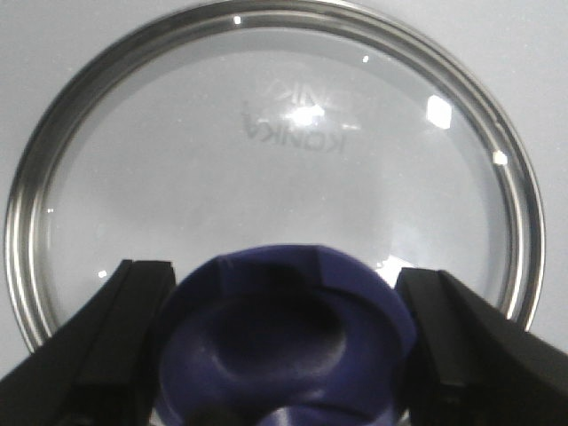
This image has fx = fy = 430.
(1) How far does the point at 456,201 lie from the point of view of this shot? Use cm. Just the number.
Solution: 15.1
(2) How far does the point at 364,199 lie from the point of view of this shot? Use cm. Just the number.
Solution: 15.1
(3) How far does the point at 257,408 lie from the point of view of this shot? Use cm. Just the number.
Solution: 8.6
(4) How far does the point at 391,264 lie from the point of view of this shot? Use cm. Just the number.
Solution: 15.6
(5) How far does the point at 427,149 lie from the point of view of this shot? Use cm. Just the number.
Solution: 14.7
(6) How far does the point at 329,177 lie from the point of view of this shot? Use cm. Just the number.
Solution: 14.9
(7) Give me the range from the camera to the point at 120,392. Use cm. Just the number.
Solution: 7.3
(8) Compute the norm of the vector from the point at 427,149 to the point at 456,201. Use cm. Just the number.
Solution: 2.1
